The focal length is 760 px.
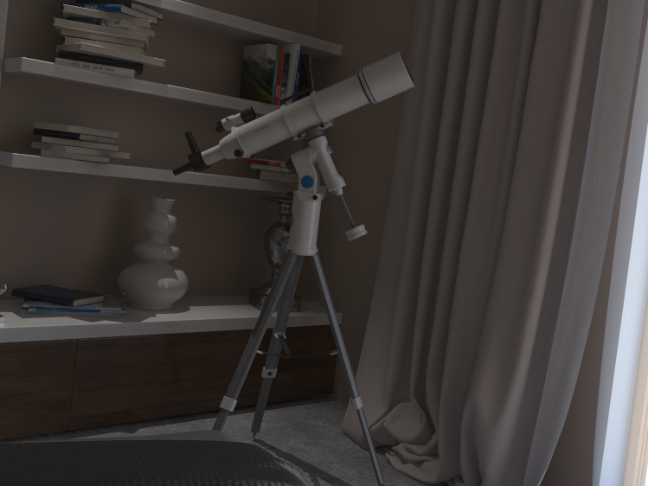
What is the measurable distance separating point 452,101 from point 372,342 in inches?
38.6

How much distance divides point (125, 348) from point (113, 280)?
0.50 meters

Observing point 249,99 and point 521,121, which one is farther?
point 249,99

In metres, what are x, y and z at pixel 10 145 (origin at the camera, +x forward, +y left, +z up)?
(2.96, 1.13, 0.36)

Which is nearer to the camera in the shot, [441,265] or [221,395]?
[441,265]

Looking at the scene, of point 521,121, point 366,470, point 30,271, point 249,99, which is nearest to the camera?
point 521,121

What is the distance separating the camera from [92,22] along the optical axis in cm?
283

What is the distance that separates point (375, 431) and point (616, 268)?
108cm

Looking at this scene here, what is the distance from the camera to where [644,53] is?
2205 mm

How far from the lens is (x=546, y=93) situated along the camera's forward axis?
237 cm

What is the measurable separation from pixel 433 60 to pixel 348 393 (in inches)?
58.7

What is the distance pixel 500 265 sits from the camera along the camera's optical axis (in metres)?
2.41

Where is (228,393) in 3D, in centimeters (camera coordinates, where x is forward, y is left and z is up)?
(234, 28, -45)

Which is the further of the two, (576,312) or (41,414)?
(41,414)

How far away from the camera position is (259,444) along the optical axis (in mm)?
2819

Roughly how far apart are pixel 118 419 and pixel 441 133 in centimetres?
155

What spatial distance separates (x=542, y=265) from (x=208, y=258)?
5.54ft

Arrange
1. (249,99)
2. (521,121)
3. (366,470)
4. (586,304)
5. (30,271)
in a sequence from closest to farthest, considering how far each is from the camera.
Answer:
(586,304) → (521,121) → (366,470) → (30,271) → (249,99)

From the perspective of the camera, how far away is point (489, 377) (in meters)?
2.37

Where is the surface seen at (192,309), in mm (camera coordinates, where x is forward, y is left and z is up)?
(3194, 524, -266)

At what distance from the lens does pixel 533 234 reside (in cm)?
234

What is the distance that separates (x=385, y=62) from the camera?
233 centimetres

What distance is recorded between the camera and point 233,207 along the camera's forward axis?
140 inches
